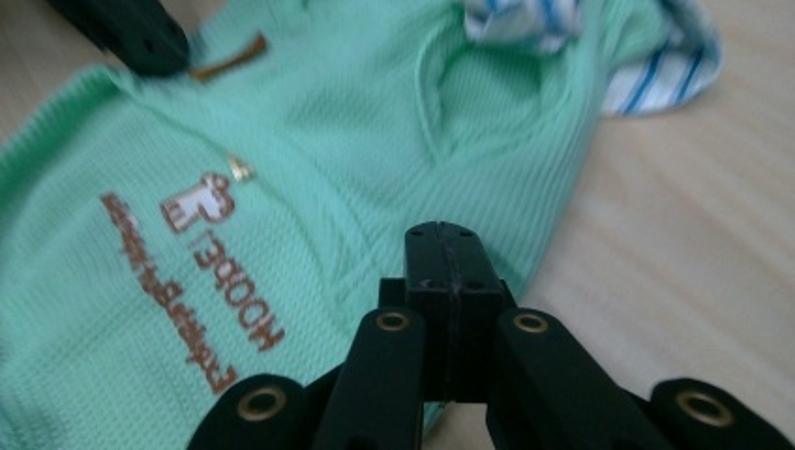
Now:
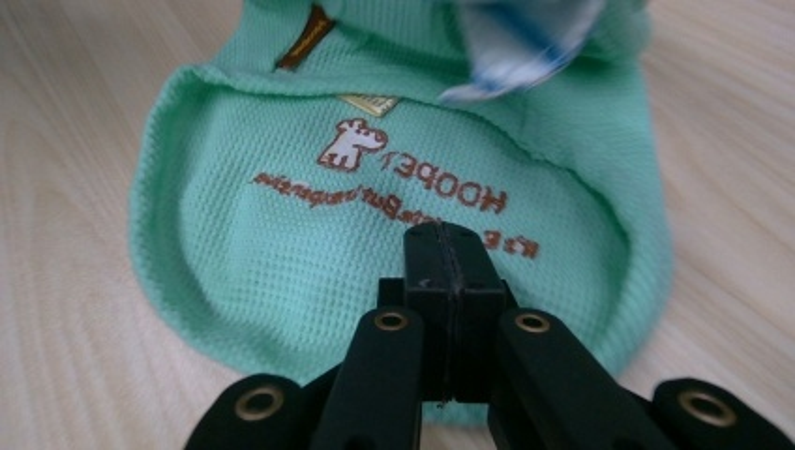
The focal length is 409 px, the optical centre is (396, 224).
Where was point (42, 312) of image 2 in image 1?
out of view
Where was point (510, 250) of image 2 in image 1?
hidden
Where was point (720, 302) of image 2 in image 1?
[663, 301]
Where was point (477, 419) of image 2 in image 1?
hidden
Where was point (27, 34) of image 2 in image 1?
out of view
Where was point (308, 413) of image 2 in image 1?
on the gripper
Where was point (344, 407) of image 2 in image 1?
on the gripper
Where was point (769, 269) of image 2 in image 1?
[713, 263]
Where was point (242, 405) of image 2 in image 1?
on the gripper
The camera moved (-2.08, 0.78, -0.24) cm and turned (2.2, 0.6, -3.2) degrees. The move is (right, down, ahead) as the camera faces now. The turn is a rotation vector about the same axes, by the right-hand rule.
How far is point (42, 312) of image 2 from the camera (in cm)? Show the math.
Match in image 1: out of view, so can't triangulate
Depth by eye ≈ 13.0 cm
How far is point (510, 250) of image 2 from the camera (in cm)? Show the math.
Match in image 1: hidden, so can't triangulate
Depth by eye ≈ 12.8 cm
